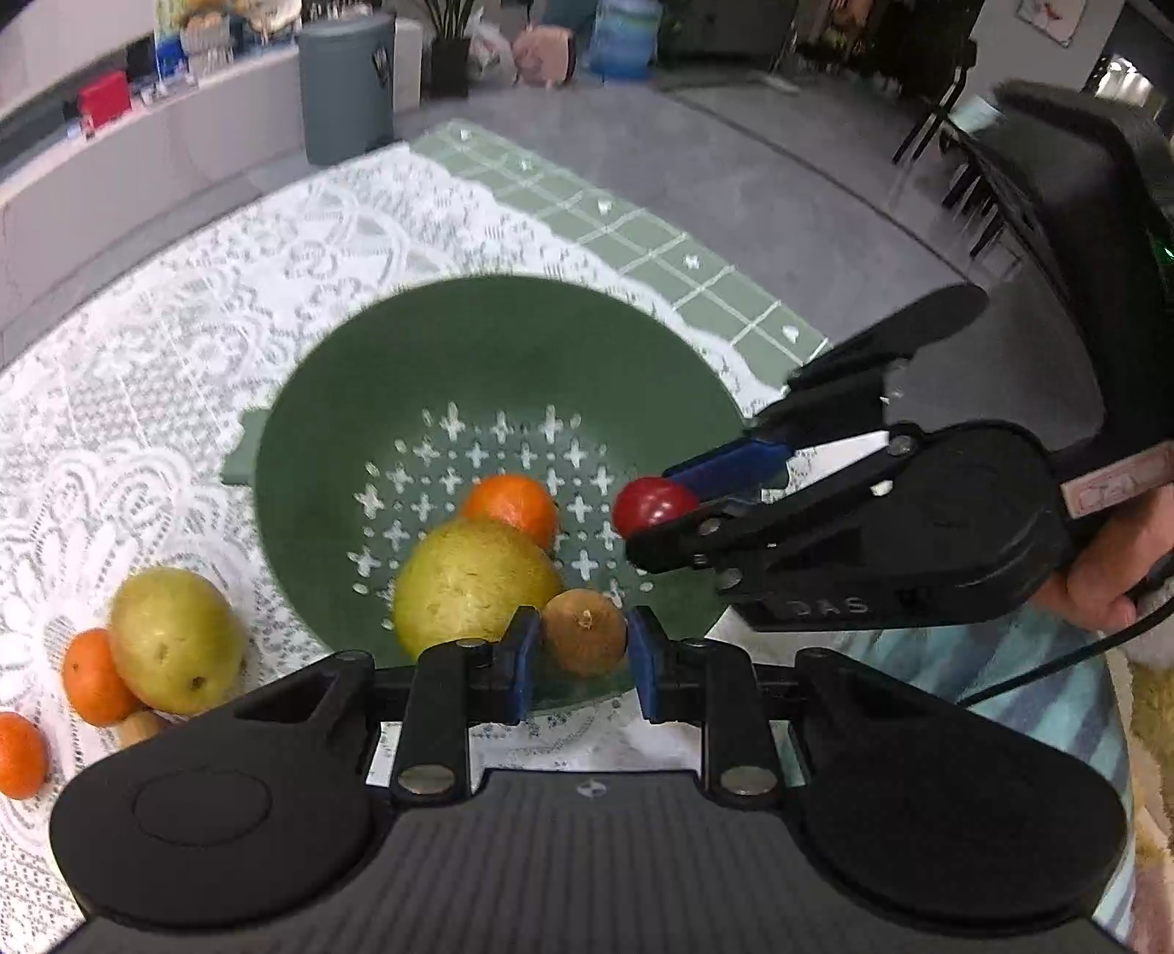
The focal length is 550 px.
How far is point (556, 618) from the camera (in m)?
0.151
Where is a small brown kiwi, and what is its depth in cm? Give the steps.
Pixel: (585, 630)
Edges: (584, 589), (584, 676)
Span in the image = 676 - 589 = 87 px
True span: about 2.5 cm
Distance = focal length * true span / span in the image = 550 * 2.5 / 87 = 15.8 cm
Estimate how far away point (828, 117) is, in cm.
217.9
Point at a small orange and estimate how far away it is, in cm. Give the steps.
Pixel: (519, 501)
Edges: (473, 487), (558, 522)
Span in the image = sqrt((558 - 473)^2 + (522 - 487)^2) = 92 px
True span: about 4.0 cm
Distance = focal length * true span / span in the image = 550 * 4.0 / 92 = 23.9 cm
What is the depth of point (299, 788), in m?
0.053
